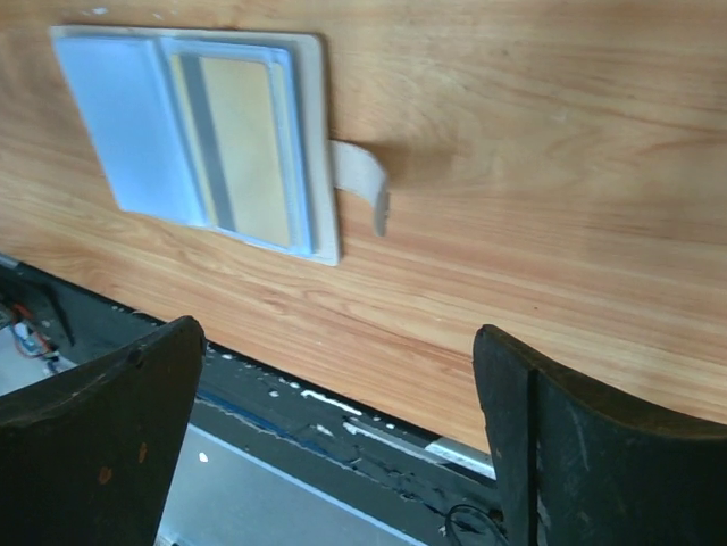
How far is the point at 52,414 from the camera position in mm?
78

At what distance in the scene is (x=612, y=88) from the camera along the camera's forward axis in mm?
146

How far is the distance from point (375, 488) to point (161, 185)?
245 millimetres

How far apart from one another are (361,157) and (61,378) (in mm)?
136

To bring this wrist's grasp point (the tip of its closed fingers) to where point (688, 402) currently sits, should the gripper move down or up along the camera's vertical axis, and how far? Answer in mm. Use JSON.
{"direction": "down", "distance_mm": 34}

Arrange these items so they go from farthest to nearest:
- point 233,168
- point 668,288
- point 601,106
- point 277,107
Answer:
point 233,168
point 277,107
point 668,288
point 601,106

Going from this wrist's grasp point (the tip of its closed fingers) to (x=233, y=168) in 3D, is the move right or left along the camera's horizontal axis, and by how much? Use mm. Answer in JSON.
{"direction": "left", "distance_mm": 52}

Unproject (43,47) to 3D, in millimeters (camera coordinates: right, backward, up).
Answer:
(-174, -259, 123)

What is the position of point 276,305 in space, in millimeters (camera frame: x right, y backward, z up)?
(-51, -286, -19)

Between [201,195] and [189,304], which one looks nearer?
[201,195]

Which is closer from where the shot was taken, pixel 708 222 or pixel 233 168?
pixel 708 222

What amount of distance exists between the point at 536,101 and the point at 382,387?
178 mm

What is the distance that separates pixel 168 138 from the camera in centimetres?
23.8

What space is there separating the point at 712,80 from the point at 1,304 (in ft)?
1.830

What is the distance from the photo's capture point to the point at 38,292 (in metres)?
0.437

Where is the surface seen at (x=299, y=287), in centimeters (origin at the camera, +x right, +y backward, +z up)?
(-3.5, -26.7, -0.8)

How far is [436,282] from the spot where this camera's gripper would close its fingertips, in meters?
0.083

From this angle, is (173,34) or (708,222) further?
(173,34)

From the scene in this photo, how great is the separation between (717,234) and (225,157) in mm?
194

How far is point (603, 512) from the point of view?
0.071m

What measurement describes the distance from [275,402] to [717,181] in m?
0.293

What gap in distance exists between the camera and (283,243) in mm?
237

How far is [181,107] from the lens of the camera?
0.223 m

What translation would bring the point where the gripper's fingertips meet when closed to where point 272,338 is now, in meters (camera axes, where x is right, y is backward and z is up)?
(-0.049, -0.158, -0.024)

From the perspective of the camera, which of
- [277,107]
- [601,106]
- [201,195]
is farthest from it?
[201,195]

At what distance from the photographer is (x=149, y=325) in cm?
38.1

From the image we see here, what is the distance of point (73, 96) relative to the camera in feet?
0.891
